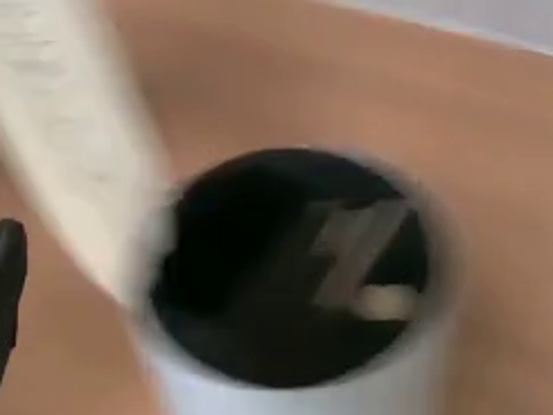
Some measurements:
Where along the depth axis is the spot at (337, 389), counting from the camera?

It's about 11.6 in away.

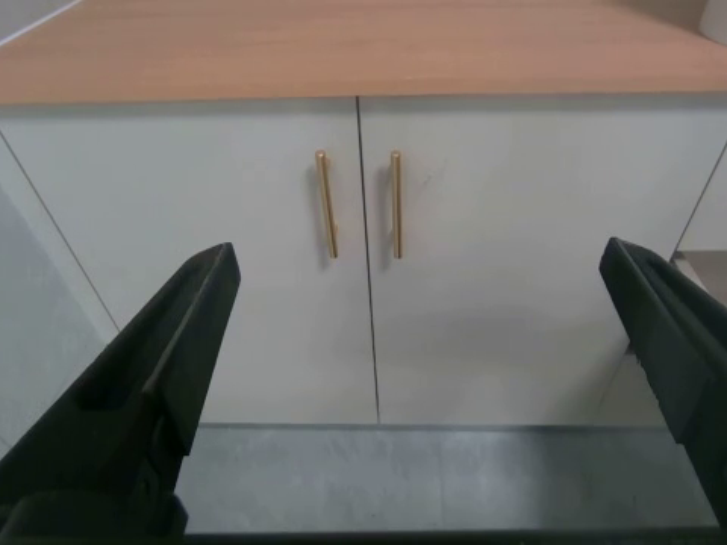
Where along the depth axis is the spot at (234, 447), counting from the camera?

It's about 43.1 in away.

